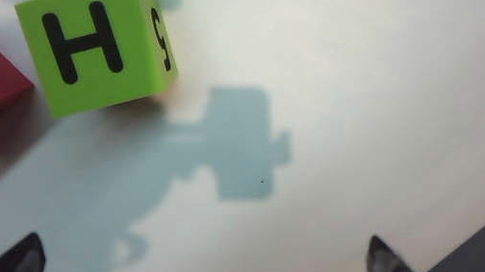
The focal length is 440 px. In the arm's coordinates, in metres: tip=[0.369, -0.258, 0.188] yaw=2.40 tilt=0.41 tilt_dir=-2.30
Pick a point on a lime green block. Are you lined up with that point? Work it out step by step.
Lime green block: at (97, 39)
Going straight down, the gripper lands at: (230, 119)
Error right in the image: about -0.055 m
Error up in the image: about 0.043 m
Image right, in the arm's axes = (cos(yaw), sin(yaw)) = (cos(2.40), sin(2.40)) = (-0.737, 0.675)
Image up, in the arm's axes = (-sin(yaw), cos(yaw)) = (-0.675, -0.737)
Move = error right * image right + error up * image up = -0.055 * (-0.737, 0.675) + 0.043 * (-0.675, -0.737) = (0.012, -0.069) m
New position = tip + move = (0.369, -0.258) + (0.012, -0.069) = (0.381, -0.327) m
Length of the move = sqrt(0.012^2 + (-0.069)^2) = 0.070 m
Lined up (within 0.02 m)? 0.070 >= 0.02, so no
